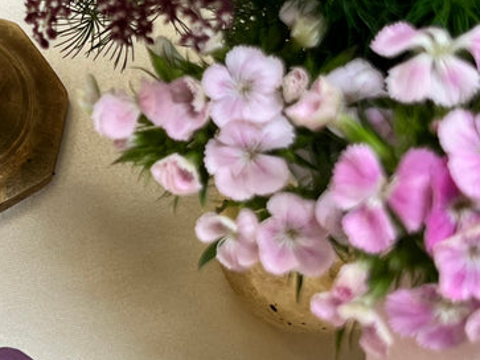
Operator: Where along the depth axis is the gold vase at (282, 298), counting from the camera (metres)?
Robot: around 0.468 m
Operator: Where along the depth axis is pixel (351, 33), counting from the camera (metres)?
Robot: around 0.396 m
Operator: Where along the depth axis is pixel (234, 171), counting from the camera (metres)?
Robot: around 0.372 m
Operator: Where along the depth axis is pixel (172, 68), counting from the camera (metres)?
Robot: around 0.393 m
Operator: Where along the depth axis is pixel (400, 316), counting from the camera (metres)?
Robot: around 0.363 m
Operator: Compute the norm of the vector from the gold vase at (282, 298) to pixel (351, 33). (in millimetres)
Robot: around 106 mm
